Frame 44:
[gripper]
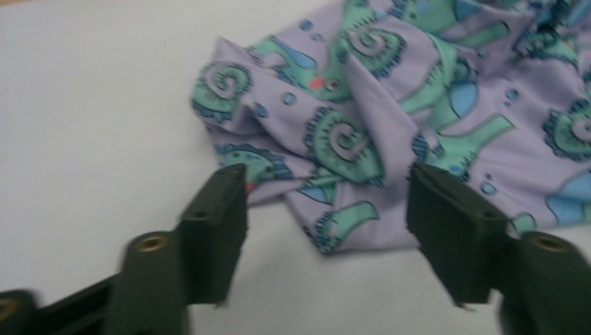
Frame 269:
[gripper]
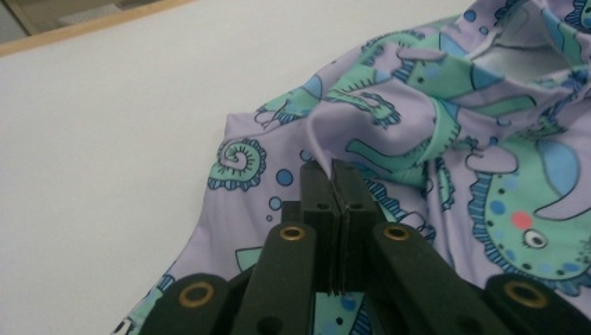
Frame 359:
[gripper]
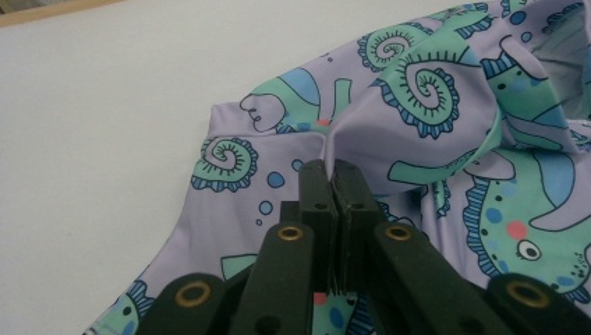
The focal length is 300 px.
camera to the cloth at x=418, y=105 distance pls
11.9 cm
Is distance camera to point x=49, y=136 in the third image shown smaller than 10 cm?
No
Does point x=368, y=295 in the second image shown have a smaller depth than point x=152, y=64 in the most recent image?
Yes
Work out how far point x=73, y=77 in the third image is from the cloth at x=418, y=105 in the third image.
23.2 cm
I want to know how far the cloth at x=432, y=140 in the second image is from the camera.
11.7 cm
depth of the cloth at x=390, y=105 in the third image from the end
13.4 cm
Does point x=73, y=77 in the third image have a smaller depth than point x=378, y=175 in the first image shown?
No
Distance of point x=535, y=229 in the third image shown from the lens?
11.1 cm
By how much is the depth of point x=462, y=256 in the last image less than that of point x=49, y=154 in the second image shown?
8.4 cm
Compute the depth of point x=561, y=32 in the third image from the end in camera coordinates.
17.5 cm
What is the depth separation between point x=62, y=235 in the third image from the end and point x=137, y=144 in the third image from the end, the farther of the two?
3.2 cm
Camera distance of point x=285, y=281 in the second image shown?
5.8 cm
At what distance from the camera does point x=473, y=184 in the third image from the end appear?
13.7 cm
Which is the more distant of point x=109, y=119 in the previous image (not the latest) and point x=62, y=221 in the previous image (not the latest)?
Point x=109, y=119 in the previous image (not the latest)
